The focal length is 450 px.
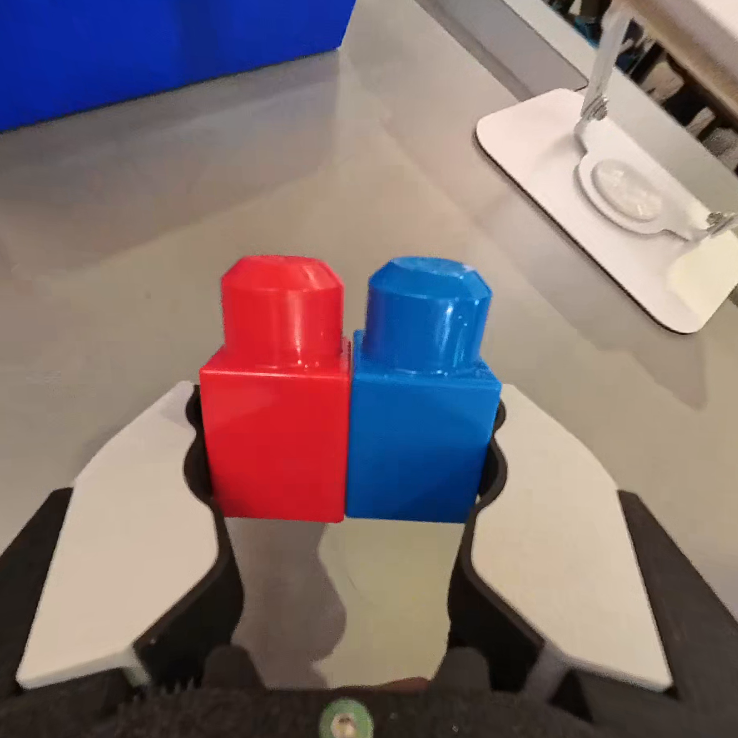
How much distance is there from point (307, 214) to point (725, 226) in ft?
1.042

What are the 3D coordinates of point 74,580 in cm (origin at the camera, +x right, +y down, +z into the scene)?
(-4.6, 3.3, 6.4)

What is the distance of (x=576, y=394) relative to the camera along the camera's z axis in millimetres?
272

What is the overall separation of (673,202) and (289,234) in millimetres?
338

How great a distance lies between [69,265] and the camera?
0.208 meters

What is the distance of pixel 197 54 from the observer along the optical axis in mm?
279

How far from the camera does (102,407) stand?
0.181 meters

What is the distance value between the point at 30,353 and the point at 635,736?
0.733 ft

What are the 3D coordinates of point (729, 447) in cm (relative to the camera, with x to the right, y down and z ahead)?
(22.9, 5.2, 29.2)

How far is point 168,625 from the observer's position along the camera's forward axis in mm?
58

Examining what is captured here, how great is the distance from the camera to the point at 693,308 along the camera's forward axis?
0.346 m

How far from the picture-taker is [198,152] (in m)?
0.270

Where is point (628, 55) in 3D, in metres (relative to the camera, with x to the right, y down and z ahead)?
(0.979, -1.172, 1.903)

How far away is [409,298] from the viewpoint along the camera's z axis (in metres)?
0.097

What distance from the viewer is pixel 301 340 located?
0.099 metres

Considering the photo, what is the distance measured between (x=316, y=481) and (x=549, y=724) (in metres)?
0.068
